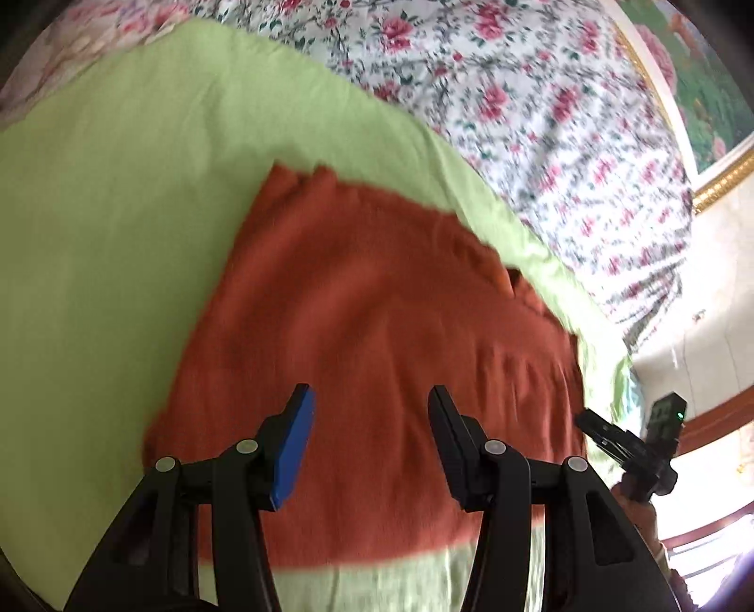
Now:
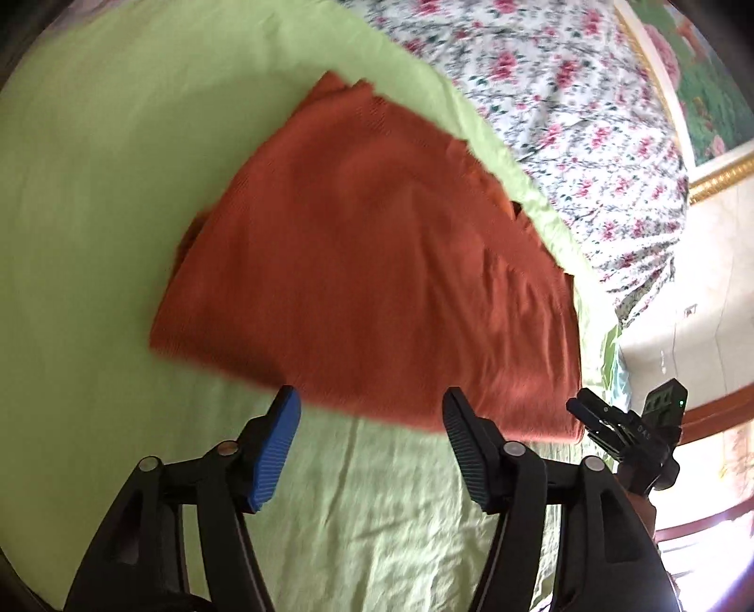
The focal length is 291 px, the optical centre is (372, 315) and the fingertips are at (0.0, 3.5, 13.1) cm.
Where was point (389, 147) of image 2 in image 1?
[361, 255]
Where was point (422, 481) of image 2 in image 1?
[408, 590]
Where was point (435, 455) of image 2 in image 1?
[420, 568]
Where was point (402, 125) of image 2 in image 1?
[375, 217]
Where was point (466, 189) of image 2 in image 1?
[455, 278]
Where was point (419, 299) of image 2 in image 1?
[397, 445]
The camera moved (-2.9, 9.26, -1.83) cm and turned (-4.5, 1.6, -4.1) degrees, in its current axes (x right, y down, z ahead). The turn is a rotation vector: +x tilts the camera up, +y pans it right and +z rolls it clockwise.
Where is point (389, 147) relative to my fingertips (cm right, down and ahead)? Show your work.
In image 1: (361, 255)
Lens distortion: too large to triangulate
Estimated depth ≈ 22.7 cm
Right of the camera ≈ 1.6 cm
Down from the camera ≈ -14.9 cm
From the fingertips = (right, down, depth) - fingertips = (1.6, -14.9, 22.7) - (0.0, 3.5, 13.1) = (1.6, -18.4, 9.6) cm
Between the fingers? no
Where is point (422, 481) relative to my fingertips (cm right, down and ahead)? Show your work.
In image 1: (408, 590)
Lens distortion: too large to triangulate
Estimated depth ≈ 19.1 cm
Right of the camera ≈ 3.8 cm
Down from the camera ≈ 12.5 cm
From the fingertips = (right, down, depth) - fingertips = (3.8, 12.5, 19.1) - (0.0, 3.5, 13.1) = (3.8, 9.0, 6.0) cm
Between the fingers? no
